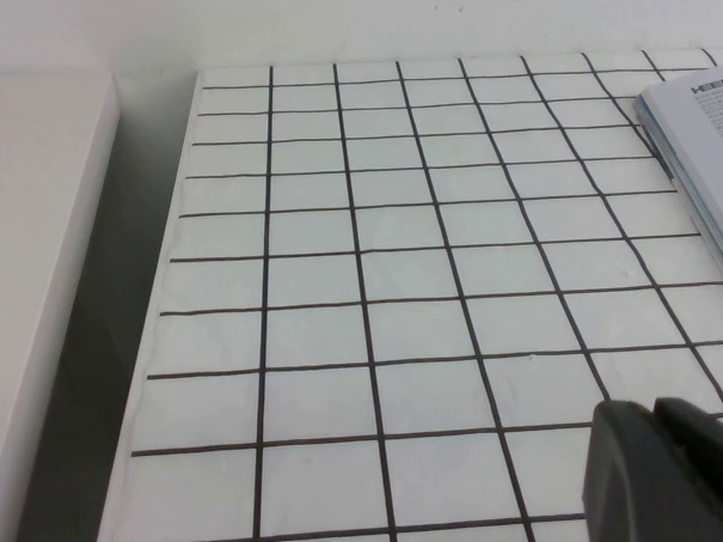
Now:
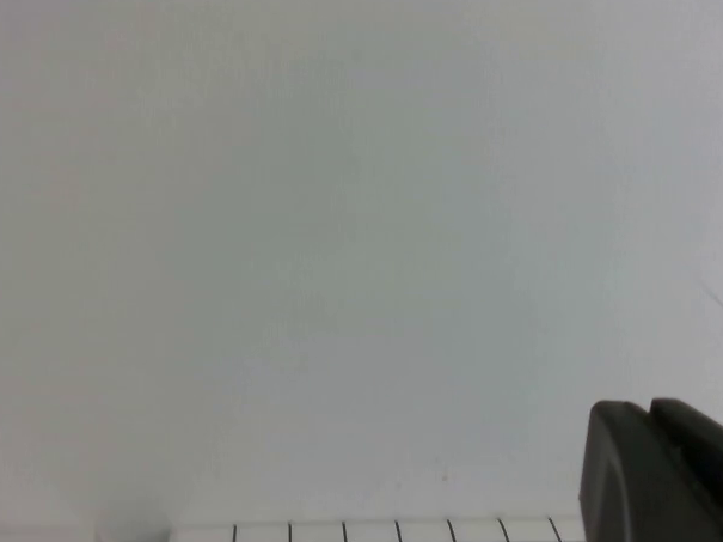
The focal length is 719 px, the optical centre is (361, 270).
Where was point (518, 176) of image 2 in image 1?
out of view
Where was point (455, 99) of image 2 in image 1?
out of view
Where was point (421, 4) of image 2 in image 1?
out of view
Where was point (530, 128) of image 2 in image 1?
out of view
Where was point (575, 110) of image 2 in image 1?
out of view
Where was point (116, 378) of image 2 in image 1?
out of view
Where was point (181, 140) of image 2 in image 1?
out of view
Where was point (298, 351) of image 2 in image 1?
out of view
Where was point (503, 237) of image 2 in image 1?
out of view
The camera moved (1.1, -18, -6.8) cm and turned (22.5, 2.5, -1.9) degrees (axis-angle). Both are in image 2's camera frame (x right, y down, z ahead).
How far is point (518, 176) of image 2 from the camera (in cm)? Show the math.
Match in image 1: out of view, so can't triangulate
Estimated depth ≈ 55.6 cm
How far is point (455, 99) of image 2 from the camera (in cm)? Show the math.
Match in image 1: out of view, so can't triangulate
Estimated depth ≈ 52.9 cm
